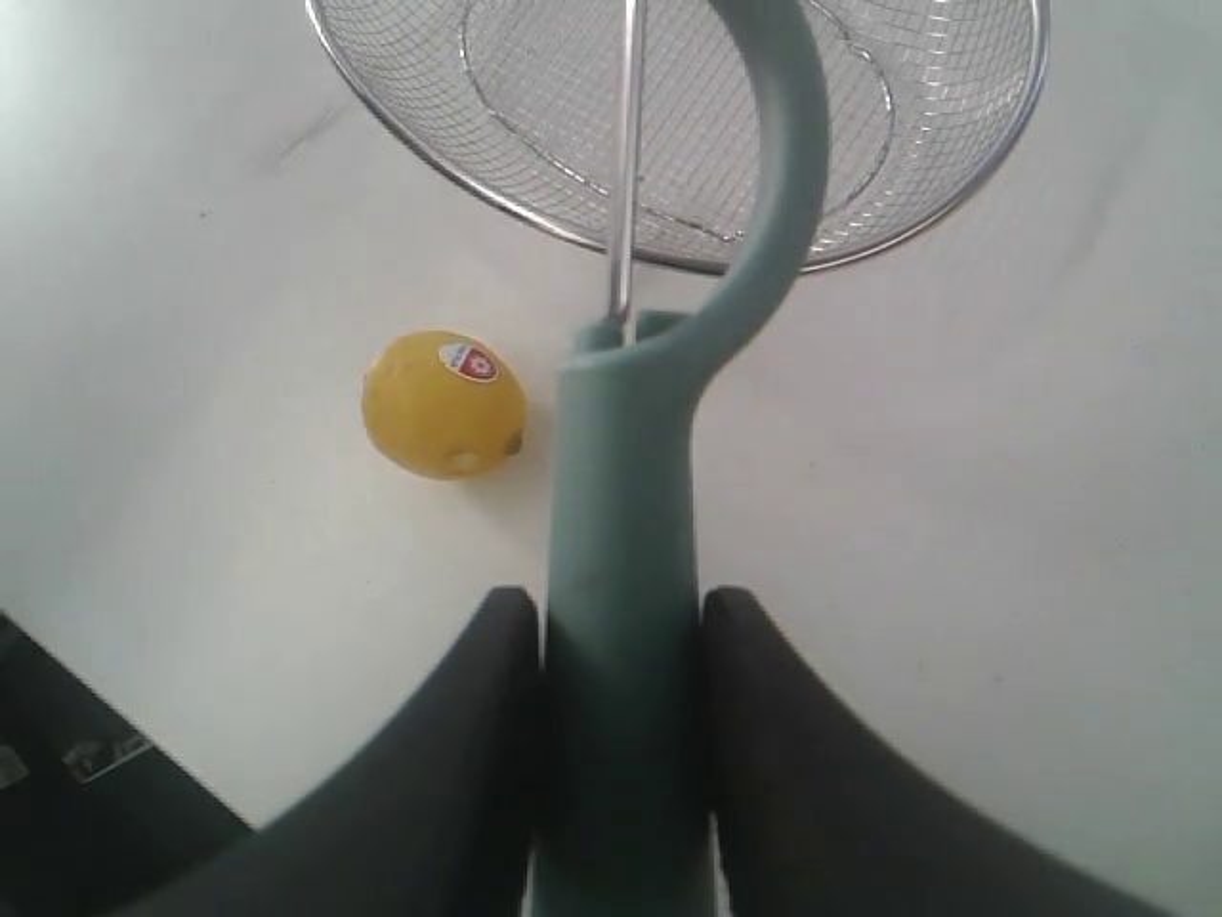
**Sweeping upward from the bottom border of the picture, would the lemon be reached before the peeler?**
no

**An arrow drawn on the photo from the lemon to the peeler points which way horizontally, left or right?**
right

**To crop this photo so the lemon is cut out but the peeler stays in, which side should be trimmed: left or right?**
left

